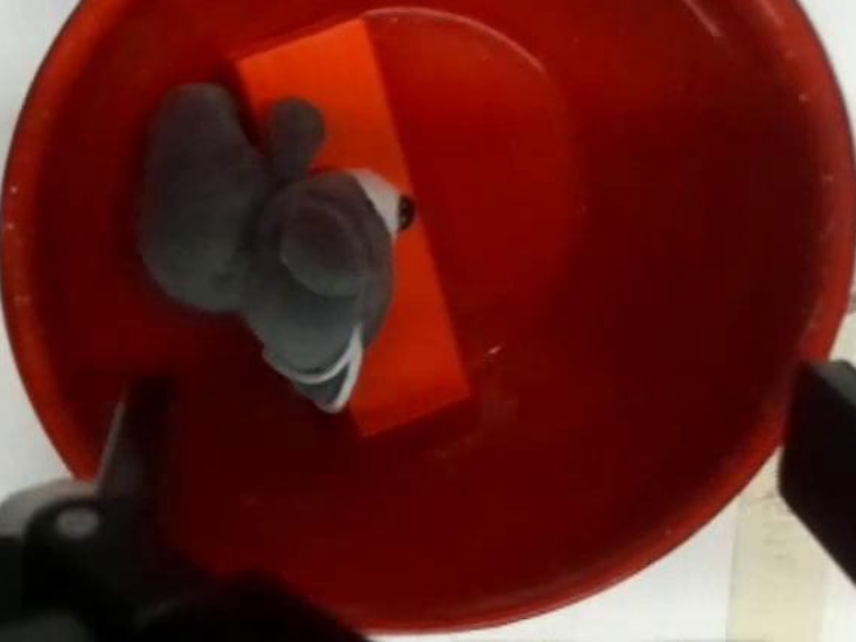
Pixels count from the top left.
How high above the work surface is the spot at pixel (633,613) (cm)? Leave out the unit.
0.0
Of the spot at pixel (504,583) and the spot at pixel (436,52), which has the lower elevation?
spot at pixel (436,52)
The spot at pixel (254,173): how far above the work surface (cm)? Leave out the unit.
3.3
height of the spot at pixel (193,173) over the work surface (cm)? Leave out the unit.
3.2
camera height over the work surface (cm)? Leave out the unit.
25.1
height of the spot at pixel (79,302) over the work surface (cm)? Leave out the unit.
3.9
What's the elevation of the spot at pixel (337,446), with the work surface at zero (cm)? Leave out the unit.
2.0
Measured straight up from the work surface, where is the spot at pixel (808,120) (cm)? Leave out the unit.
5.3
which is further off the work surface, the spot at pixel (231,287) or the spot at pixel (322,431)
spot at pixel (231,287)
